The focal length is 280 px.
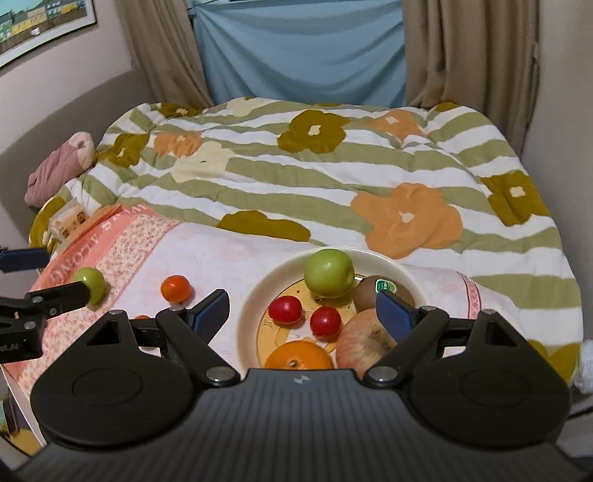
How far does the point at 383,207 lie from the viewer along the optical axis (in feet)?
2.18

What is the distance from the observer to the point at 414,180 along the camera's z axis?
0.70 metres

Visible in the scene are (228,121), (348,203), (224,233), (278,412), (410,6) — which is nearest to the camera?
(278,412)

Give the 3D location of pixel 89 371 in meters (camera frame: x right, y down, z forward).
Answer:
(-0.049, 0.033, 0.044)

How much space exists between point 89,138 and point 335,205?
1.07 metres

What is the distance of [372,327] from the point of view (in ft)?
0.67

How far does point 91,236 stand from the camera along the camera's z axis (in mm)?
418

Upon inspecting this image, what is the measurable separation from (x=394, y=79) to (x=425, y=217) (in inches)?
37.49

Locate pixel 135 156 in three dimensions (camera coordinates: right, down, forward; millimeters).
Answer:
(-685, -306, 979)

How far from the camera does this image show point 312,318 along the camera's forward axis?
0.26 m

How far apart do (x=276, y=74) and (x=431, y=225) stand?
1.21 m

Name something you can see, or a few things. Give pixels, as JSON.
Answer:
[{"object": "green fruit", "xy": [91, 284]}]

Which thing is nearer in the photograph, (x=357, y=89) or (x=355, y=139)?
(x=355, y=139)

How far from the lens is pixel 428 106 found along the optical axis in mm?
1022

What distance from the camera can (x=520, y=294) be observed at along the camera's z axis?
0.41 meters

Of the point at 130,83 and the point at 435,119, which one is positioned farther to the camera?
the point at 130,83

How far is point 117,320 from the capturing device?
7.1 cm

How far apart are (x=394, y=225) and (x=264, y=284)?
0.42 metres
